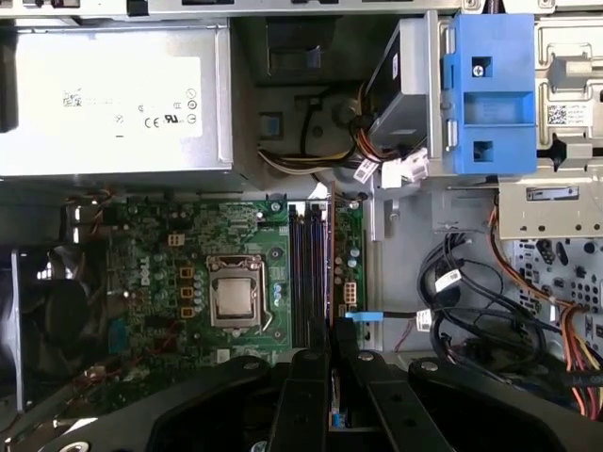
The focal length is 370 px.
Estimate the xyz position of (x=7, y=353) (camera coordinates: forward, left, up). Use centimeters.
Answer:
(20.6, 16.5, -6.9)

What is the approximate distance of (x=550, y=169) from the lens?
0.198 m

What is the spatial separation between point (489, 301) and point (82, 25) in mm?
382

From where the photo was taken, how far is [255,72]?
1.013 feet

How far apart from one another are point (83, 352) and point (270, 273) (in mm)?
159

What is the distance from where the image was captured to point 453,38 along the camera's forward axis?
0.192 meters

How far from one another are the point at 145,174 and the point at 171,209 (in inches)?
5.34

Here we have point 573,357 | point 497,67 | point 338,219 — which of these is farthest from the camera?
point 338,219

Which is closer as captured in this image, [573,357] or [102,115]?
[102,115]

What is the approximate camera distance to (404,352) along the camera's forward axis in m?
0.361

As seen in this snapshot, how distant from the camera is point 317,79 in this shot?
0.335m

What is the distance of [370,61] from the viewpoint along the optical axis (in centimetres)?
27.9

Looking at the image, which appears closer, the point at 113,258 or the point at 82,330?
the point at 82,330

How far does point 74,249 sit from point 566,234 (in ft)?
1.006

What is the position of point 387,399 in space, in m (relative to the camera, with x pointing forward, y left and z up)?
(0.090, -0.021, -0.041)

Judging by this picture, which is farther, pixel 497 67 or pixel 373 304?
pixel 373 304

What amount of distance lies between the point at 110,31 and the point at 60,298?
0.166 m

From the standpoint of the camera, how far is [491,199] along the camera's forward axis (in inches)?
11.79

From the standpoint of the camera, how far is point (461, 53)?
187 mm

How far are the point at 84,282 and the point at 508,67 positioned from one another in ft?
0.985

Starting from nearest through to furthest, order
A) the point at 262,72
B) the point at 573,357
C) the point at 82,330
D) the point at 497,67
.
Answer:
the point at 497,67, the point at 573,357, the point at 82,330, the point at 262,72

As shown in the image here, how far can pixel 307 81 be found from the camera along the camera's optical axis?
338 millimetres

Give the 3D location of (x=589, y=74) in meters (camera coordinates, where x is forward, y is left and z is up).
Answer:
(0.194, -0.151, 0.082)
